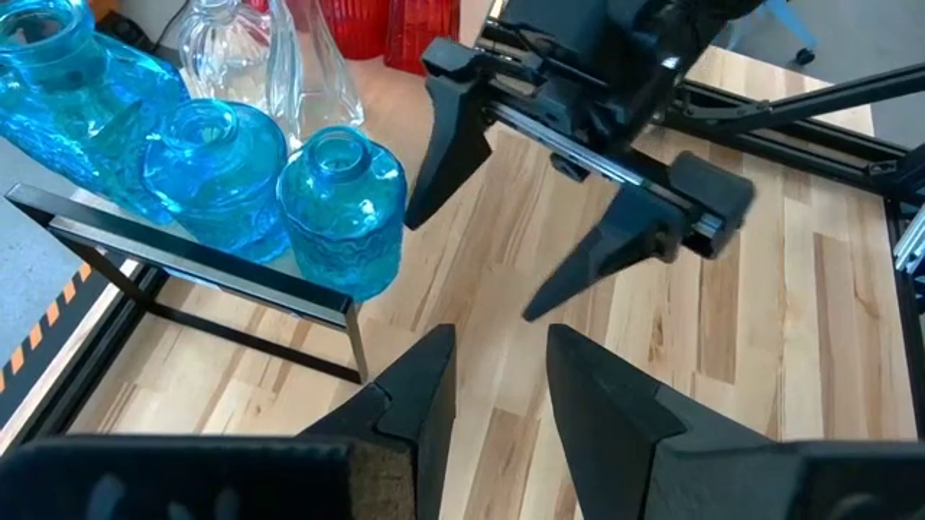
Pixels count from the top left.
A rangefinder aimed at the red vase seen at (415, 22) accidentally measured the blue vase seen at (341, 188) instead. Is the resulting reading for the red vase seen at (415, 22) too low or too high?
Too low

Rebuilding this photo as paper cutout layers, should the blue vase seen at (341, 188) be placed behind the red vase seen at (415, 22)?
No

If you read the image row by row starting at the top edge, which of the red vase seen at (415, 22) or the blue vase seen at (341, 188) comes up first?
The red vase

